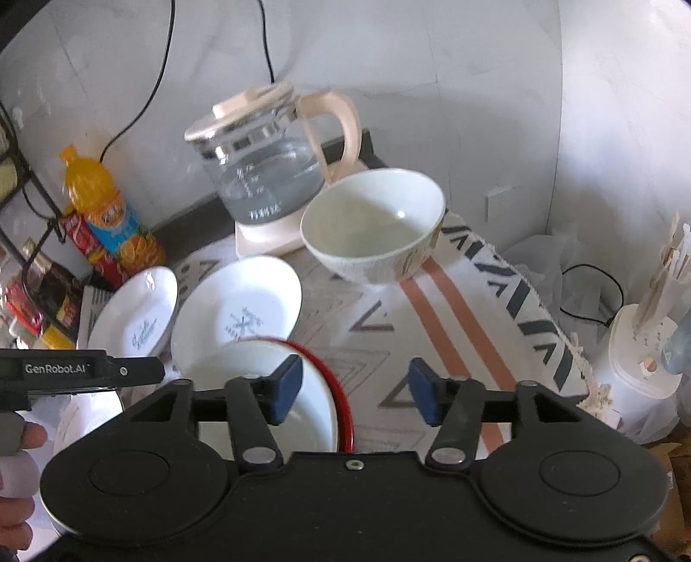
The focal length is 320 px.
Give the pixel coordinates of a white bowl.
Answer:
(315, 410)

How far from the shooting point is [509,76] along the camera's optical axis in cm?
54.4

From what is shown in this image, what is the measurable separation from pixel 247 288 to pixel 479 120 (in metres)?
0.595

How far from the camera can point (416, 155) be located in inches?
24.73

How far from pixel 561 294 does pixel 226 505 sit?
99.0cm

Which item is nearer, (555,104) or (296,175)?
(296,175)

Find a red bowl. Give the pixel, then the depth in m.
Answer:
[337,391], 0.199 m

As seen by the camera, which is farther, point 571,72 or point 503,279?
point 571,72

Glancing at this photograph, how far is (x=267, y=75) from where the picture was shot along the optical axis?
43.0 centimetres

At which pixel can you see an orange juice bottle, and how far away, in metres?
(103,212), 0.389 metres

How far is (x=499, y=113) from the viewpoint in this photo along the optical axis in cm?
61.0

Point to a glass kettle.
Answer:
[268,164]

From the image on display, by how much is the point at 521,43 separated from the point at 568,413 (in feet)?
2.537

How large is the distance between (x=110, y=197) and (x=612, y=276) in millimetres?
1192

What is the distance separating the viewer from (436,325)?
304 mm

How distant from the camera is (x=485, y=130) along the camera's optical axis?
63.2cm

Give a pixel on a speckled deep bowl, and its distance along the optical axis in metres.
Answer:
[375, 225], 0.404 metres

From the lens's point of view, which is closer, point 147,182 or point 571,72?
point 147,182

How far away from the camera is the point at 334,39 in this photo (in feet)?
1.375

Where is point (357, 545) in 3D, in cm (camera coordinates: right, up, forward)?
(0.0, -3.8, 3.6)

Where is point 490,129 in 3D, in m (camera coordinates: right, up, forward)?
(0.313, 0.361, 0.634)

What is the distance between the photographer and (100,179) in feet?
1.214
